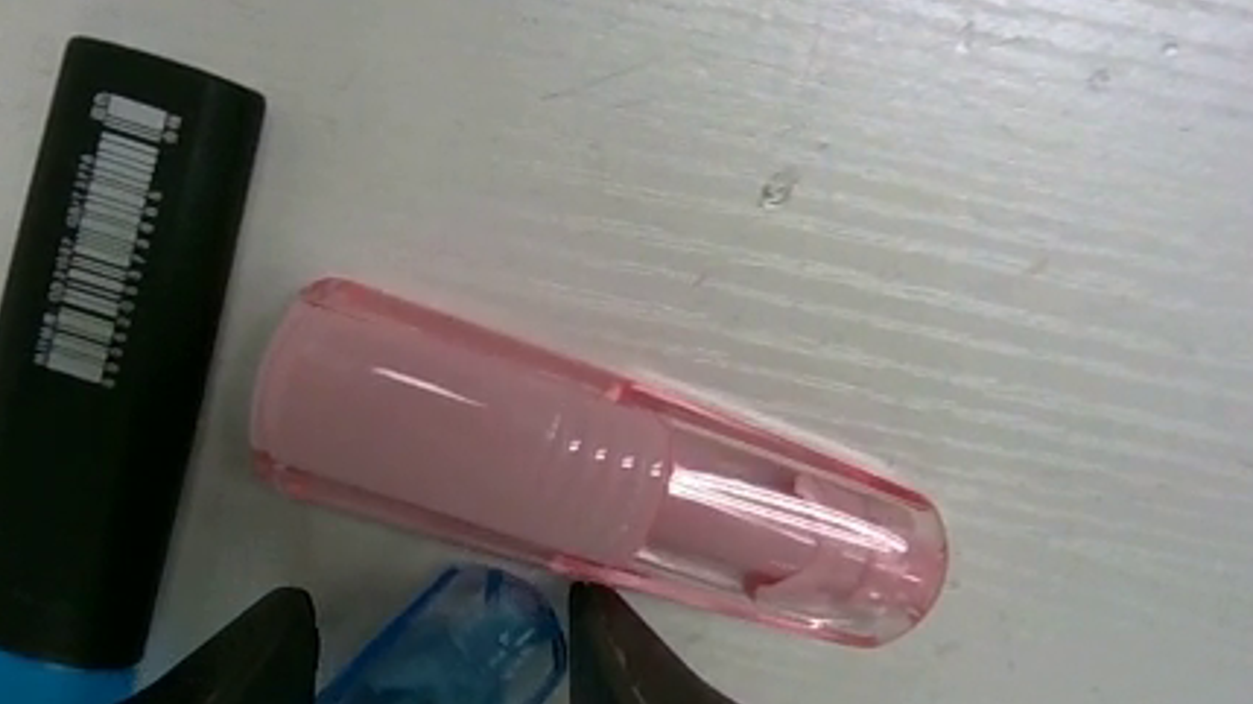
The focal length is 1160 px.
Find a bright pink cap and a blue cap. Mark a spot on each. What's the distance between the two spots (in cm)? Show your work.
Bright pink cap: at (407, 416), depth ≈ 13.5 cm
Blue cap: at (433, 699), depth ≈ 14.6 cm
Offset across the image ≈ 3.5 cm
Depth offset = 14.6 - 13.5 = 1.1 cm
Straight-line distance = sqrt(offset across the image^2 + depth offset^2) = sqrt(3.5^2 + 1.1^2) = 3.7 cm
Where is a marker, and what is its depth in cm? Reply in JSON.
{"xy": [103, 343], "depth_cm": 13.4}
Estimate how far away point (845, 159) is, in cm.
13.5
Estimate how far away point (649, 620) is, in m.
0.151
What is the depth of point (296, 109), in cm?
13.9
